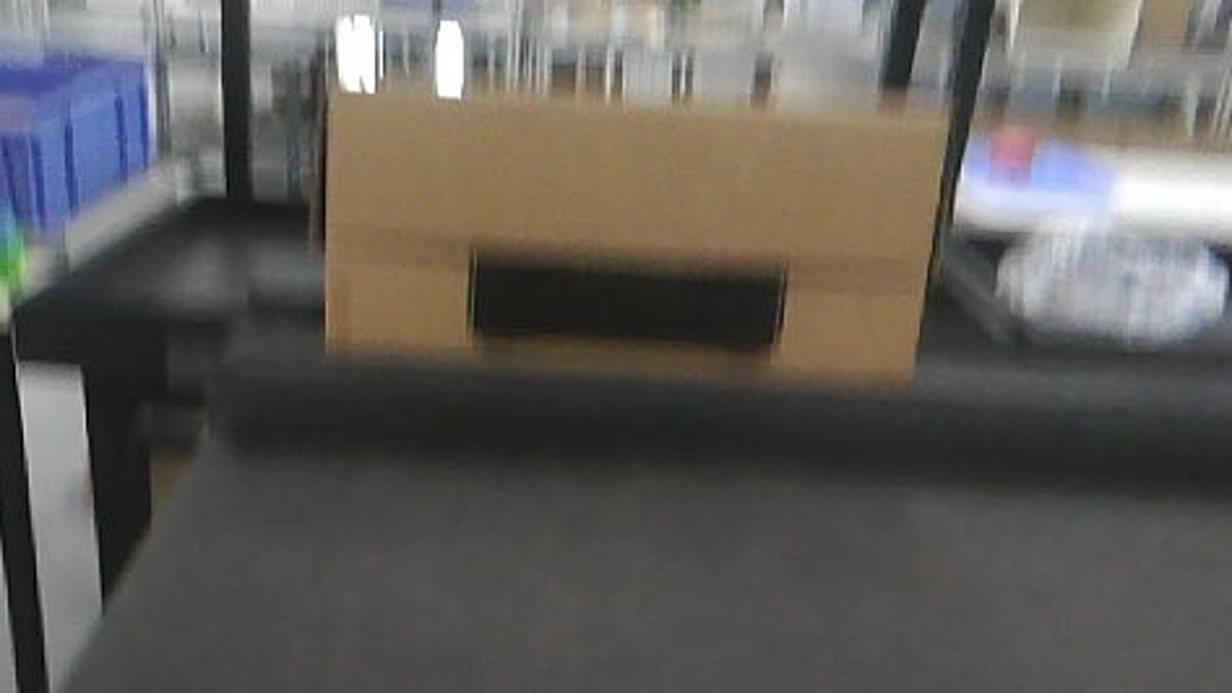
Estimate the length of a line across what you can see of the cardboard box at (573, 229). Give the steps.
True size ≈ 44.5 cm
Edge pixels: (329, 218), (930, 247)
Apparent size = √((930 - 329)² + (247 - 218)²) = 602 px
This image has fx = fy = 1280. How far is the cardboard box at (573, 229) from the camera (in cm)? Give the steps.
Depth = focal length × true size / apparent size = 1280 × 44.5 / 602 = 94.6 cm
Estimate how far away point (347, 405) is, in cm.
98.4
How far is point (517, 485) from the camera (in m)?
0.95
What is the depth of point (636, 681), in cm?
72.5
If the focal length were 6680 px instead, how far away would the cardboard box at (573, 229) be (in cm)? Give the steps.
Depth = focal length × true size / apparent size = 6680 × 44.5 / 602 = 493.8 cm
